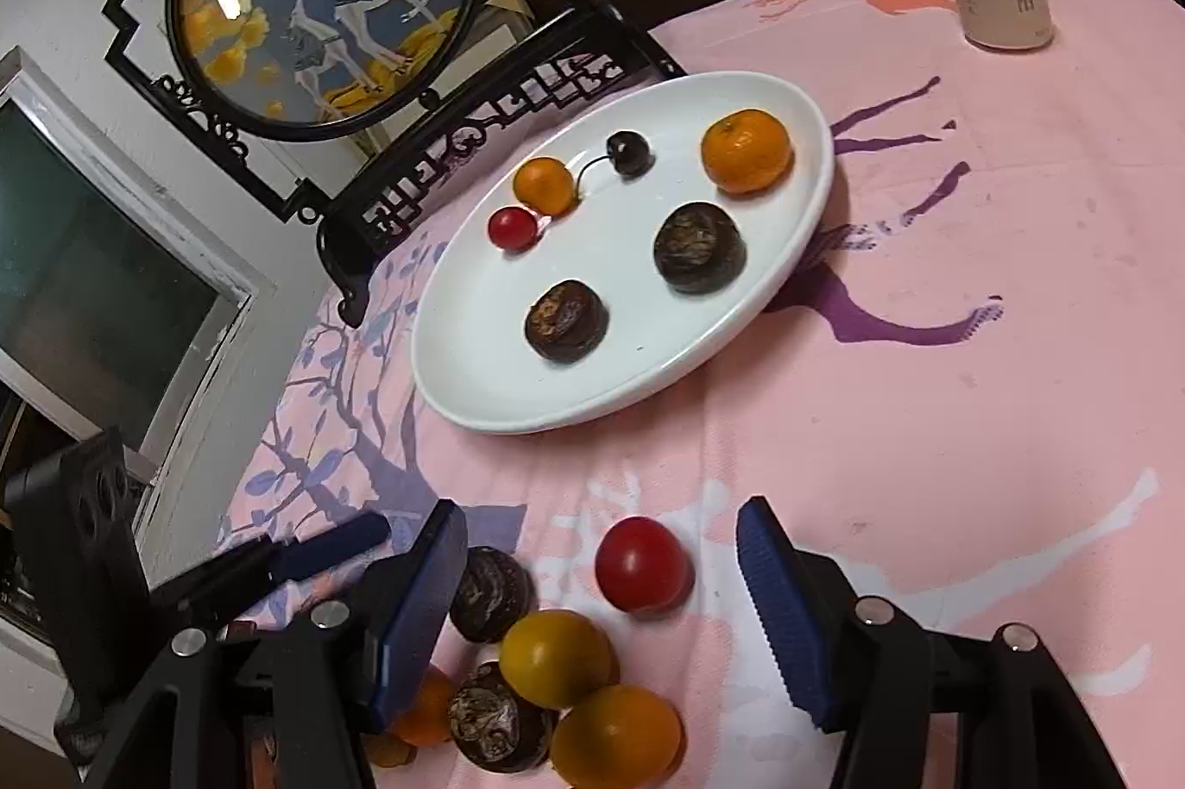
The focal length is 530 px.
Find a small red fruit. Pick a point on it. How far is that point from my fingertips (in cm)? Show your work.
Where the fingertips would meet: at (610, 520), depth ~ 12.9 cm
Small red fruit: at (512, 227), depth ~ 32.7 cm
Ahead = object depth - fingertip depth = 32.7 - 12.9 = 19.8 cm
Right of the fingertips ~ -6.1 cm
Down from the fingertips ~ -13.0 cm
Total distance = sqrt(ahead**2 + right**2 + down**2) = sqrt(19.8**2 + (-6.1)**2 + (-13.0)**2) = 24.5 cm
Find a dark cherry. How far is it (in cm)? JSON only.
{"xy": [631, 152], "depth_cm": 30.6}
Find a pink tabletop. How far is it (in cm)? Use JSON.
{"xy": [1045, 328], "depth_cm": 13.5}
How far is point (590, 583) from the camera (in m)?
0.190
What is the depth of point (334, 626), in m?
0.069
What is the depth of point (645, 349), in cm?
22.8
